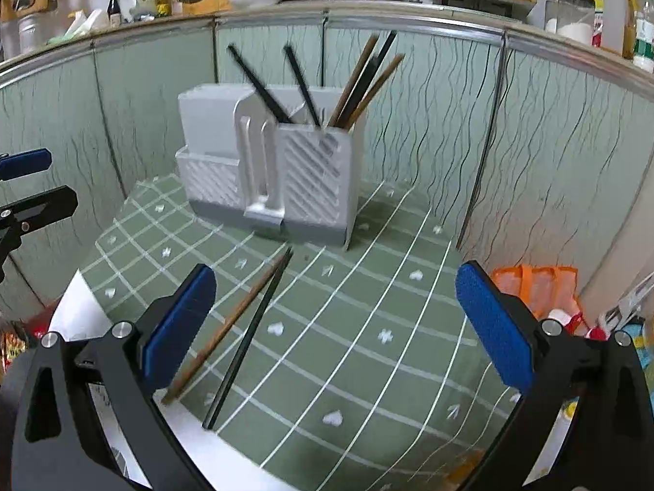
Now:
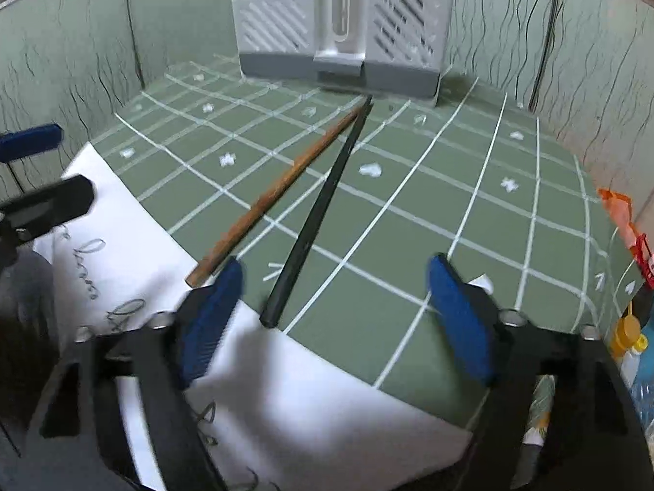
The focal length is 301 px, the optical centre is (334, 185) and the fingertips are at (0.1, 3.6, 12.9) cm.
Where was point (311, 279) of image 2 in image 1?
[231, 405]
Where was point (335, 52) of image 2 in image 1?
[261, 207]
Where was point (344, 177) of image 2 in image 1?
[256, 335]
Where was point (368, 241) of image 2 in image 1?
[265, 386]
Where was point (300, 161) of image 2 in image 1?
[228, 320]
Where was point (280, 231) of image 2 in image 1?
[213, 374]
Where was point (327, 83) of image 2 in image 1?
[259, 229]
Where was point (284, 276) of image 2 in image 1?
[215, 402]
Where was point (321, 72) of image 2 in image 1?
[251, 224]
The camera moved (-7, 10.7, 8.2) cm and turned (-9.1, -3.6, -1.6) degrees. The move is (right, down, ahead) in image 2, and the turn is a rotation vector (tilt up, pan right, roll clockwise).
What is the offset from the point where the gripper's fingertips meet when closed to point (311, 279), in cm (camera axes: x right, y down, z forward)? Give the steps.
In image 1: (231, 405)
Lens distortion: too large to triangulate
Estimated depth ≈ 14.7 cm
Right of the camera = (x - centre x) * depth / focal length = (311 - 334) * 14.7 / 301 = -1.1 cm
Down from the camera = (y - centre y) * depth / focal length = (279 - 185) * 14.7 / 301 = 4.6 cm
From the fingertips = (right, down, depth) - fingertips = (-1.1, 4.6, 14.7) - (0.1, 3.6, 12.9) = (-1.2, 1.0, 1.8) cm
If I closed now, would that point be between the fingertips? maybe
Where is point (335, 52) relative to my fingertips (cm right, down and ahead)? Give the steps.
In image 1: (261, 207)
Lens distortion: too large to triangulate
Estimated depth ≈ 29.9 cm
Right of the camera ≈ 0.1 cm
Down from the camera ≈ -14.2 cm
From the fingertips = (right, down, depth) - fingertips = (0.1, -14.2, 29.9) - (0.1, 3.6, 12.9) = (0.0, -17.8, 17.0) cm
If I closed now, would that point be between the fingertips? no
